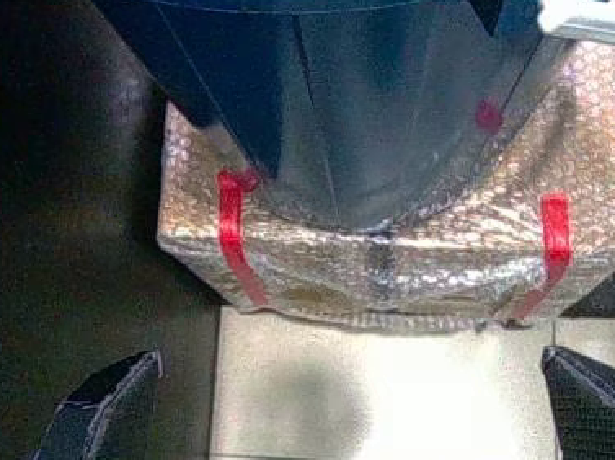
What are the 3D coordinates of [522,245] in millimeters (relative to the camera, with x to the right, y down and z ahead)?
(144, 11, 455)

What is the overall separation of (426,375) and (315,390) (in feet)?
0.379

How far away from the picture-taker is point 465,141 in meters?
0.329

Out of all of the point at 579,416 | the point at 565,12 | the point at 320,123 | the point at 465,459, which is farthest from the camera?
the point at 465,459

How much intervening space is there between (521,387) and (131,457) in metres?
0.643

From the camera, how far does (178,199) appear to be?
1.585ft

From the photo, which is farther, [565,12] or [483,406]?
[483,406]

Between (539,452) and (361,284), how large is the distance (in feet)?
1.015

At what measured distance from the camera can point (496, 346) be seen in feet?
2.252

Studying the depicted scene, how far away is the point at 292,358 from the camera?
699 mm

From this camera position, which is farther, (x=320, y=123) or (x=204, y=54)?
(x=320, y=123)

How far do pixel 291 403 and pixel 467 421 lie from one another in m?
0.180

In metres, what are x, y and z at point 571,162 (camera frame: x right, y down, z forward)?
(0.178, -0.045, 0.466)

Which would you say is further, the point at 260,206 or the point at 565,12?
the point at 260,206

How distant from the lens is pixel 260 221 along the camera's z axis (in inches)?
18.71

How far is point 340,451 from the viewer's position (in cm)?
67.2

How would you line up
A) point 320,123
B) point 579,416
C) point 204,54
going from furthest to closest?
point 320,123 > point 204,54 > point 579,416

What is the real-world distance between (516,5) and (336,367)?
53.9 cm

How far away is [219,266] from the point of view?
1.714ft

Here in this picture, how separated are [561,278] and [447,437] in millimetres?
251

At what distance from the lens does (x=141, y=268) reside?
493 mm

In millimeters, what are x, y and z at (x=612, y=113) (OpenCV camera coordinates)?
(207, -78, 474)

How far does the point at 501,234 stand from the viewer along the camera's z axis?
0.457 metres
